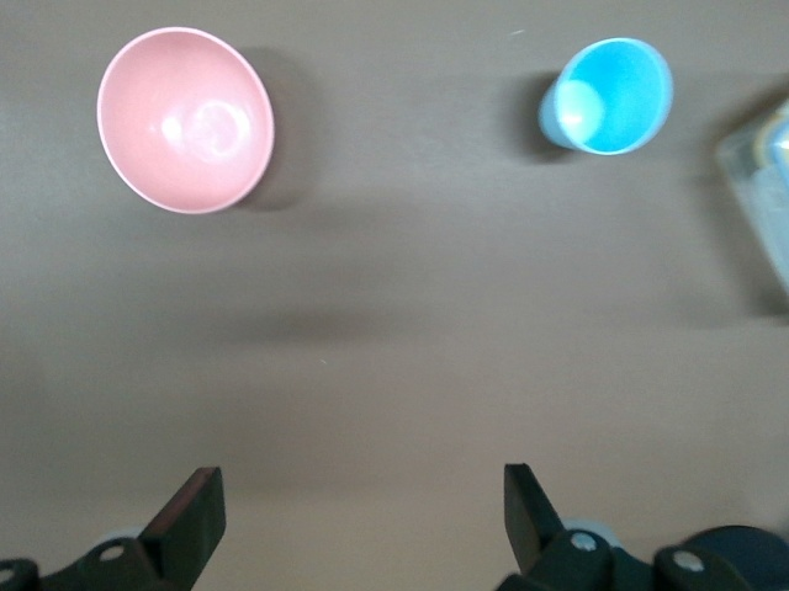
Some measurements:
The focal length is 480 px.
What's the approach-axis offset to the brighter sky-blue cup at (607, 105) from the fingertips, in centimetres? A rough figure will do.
25 centimetres
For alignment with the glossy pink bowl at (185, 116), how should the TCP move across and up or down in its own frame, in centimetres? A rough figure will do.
16 centimetres to the left / 18 centimetres up
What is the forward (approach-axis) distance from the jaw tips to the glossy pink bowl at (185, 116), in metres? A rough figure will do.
0.26 metres
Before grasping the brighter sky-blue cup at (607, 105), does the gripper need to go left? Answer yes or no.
No
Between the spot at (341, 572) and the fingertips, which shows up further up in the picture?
The fingertips
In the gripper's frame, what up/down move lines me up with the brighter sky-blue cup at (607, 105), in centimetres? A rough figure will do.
19 centimetres up
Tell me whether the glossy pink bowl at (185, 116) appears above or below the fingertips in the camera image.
Above
